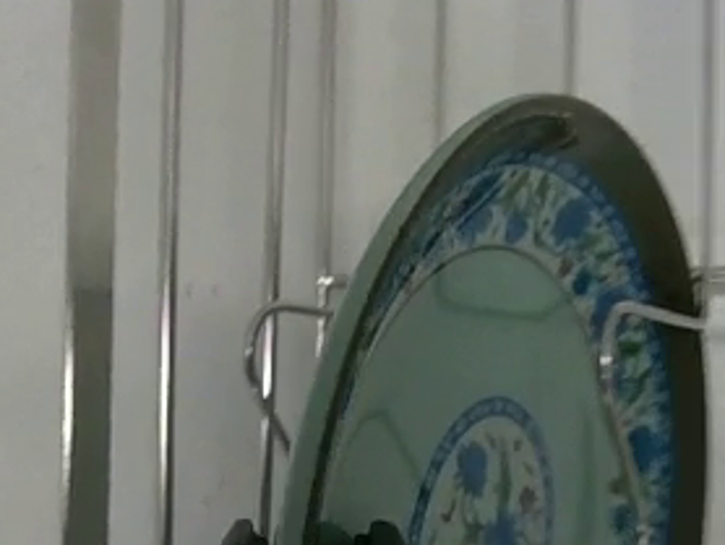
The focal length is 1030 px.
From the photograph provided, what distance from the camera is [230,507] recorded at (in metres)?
0.269

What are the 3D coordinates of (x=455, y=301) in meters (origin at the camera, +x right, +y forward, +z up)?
(0.015, 0.170, -0.005)

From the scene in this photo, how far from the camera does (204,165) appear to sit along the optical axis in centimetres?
28.3

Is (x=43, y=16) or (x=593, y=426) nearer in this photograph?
(x=593, y=426)

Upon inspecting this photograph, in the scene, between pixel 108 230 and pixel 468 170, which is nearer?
pixel 468 170

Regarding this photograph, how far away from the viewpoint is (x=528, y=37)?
26.0cm

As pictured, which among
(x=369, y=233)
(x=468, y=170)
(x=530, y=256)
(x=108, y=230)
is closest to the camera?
(x=468, y=170)

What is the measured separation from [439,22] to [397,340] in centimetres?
13.3

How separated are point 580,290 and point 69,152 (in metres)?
0.165

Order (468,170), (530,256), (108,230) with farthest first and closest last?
(108,230) → (530,256) → (468,170)

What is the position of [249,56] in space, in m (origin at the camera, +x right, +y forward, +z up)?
(-0.031, 0.282, 0.058)

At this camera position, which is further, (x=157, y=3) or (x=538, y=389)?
(x=157, y=3)

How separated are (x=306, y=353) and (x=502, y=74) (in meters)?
0.085

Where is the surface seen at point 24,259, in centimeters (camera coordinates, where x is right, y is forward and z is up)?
(-9.9, 29.7, 0.4)

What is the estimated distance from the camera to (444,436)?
0.554 ft

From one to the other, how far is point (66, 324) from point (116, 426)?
0.033m

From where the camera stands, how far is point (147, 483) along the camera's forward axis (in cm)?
27.7

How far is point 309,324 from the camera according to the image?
0.268 metres

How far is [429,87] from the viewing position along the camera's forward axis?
26.6 centimetres

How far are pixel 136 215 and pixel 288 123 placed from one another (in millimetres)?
50

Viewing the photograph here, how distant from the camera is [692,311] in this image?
21.5 cm

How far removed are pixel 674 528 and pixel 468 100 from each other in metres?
0.115

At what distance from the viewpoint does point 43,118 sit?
0.986 ft
